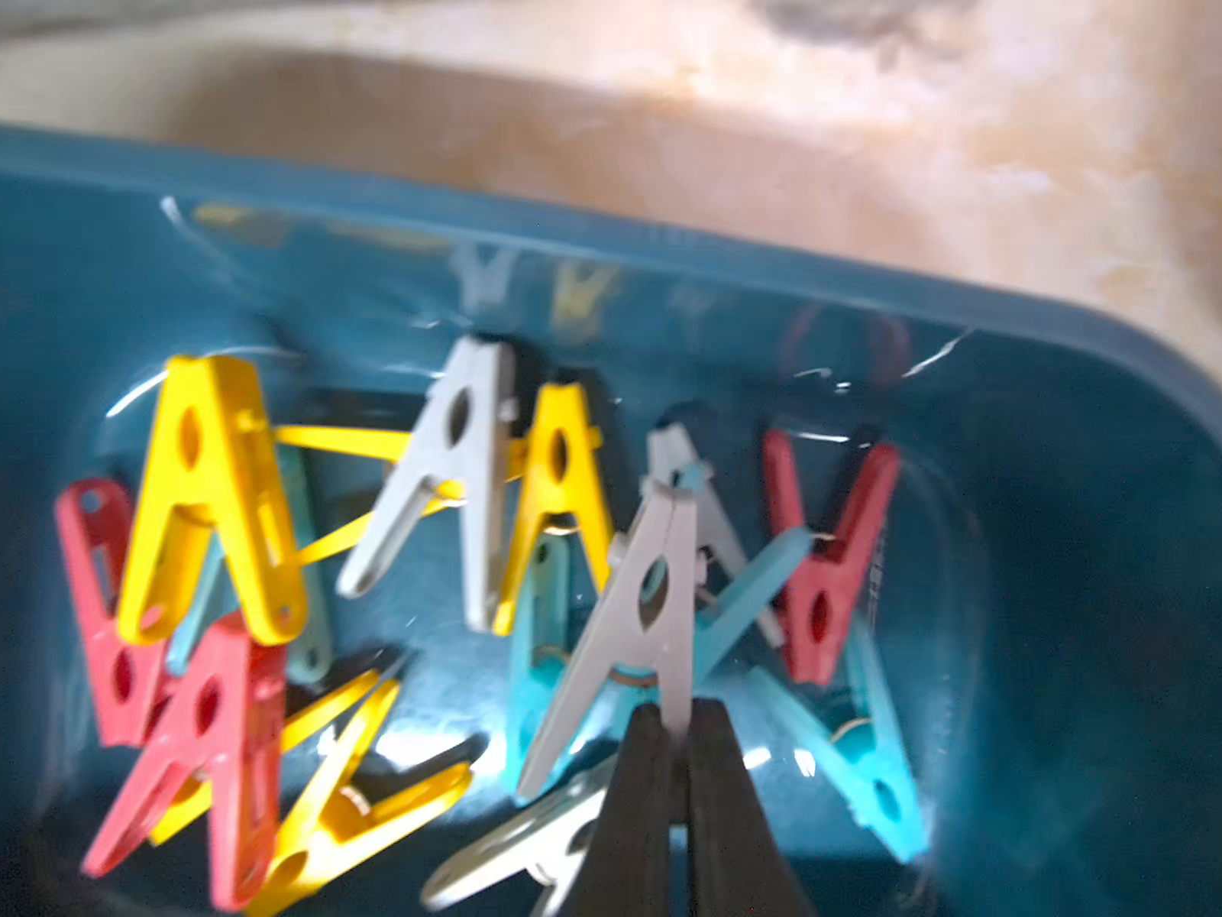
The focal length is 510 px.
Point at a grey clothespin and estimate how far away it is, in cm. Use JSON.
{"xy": [640, 625], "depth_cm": 9.7}
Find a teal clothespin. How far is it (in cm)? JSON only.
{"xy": [864, 762], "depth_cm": 12.6}
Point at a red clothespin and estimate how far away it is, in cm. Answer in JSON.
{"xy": [218, 733], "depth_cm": 10.5}
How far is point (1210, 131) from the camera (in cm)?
13.9
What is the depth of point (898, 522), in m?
0.13
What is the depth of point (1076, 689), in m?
0.11
